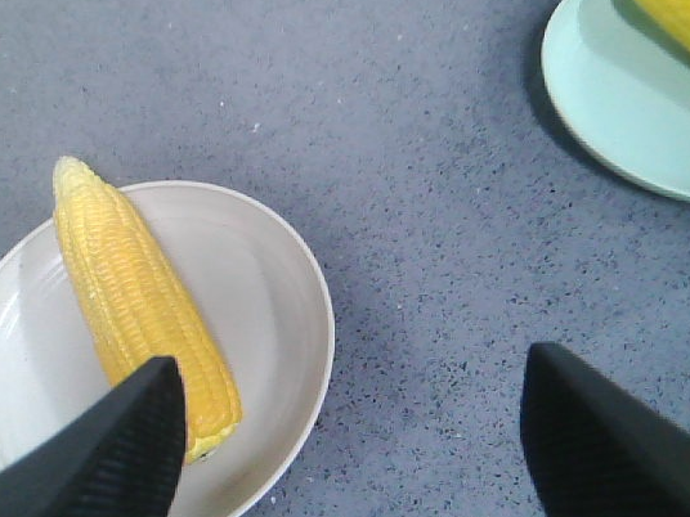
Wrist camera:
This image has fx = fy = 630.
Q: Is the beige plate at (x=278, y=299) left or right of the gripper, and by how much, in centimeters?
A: left 3.8 cm
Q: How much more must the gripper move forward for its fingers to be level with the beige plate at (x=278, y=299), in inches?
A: 8.2 in
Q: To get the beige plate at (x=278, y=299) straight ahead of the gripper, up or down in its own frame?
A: down
